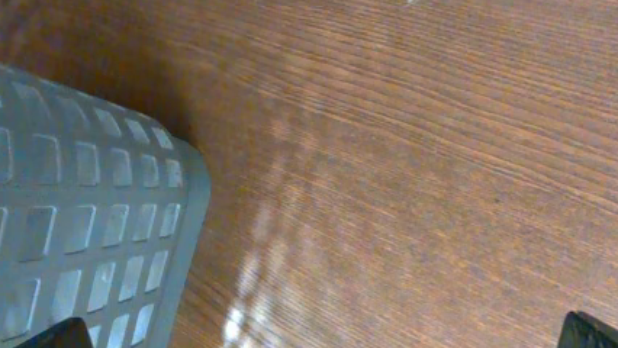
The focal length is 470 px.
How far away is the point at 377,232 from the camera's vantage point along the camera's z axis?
11.51 inches

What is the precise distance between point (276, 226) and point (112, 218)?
11.0 cm

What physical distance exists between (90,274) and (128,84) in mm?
199

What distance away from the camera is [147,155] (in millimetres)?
274

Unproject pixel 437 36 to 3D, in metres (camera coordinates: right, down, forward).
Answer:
(0.078, -0.083, 0.282)

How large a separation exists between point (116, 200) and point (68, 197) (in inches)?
1.28

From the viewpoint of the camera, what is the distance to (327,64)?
31.5cm

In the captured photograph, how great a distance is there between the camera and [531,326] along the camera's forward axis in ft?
0.819

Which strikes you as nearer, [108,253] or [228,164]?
[108,253]

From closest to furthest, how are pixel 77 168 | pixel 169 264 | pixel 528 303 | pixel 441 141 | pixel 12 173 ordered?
pixel 12 173
pixel 77 168
pixel 528 303
pixel 441 141
pixel 169 264

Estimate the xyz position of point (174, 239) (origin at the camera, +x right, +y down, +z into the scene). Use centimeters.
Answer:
(-9.0, 4.4, 32.0)

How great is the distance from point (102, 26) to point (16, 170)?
26.2 centimetres

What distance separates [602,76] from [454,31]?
8.5 centimetres

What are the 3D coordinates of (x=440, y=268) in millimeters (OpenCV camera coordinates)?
(77, 56, 274)

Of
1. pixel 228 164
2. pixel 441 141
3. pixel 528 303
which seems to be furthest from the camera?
pixel 228 164

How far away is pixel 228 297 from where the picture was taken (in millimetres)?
340

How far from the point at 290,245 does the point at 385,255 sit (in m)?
0.066

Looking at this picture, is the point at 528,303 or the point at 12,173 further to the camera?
the point at 528,303

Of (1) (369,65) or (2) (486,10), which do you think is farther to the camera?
(1) (369,65)

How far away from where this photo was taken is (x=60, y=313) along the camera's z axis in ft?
0.767

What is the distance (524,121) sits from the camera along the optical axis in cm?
25.7

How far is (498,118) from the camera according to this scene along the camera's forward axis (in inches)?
10.39

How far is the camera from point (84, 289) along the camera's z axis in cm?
24.6
